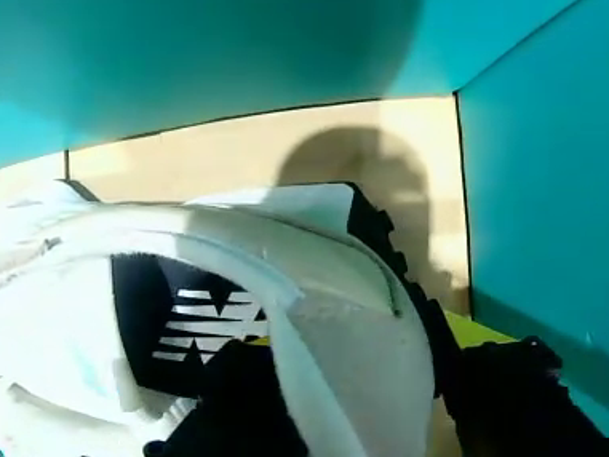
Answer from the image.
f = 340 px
### Which of these two is further from the camera: pixel <600, 131>, pixel <195, 182>? Reply in plain English.
Pixel <195, 182>, it's more distant.

### Where along the depth axis is pixel <445, 16>, counting from the camera? Reply in plain English.
Maybe 6.9 cm.

### Where along the depth axis is pixel <163, 5>, counting from the camera? Reply in plain English.
Depth: 5.7 cm.

### How far does pixel <195, 182> sit from pixel <163, 5>? Reply in plain English.
Roughly 10.0 cm.

### I'd like to know which is nearer the camera: pixel <280, 149> or pixel <328, 50>. Reply in plain English.
Pixel <328, 50>.

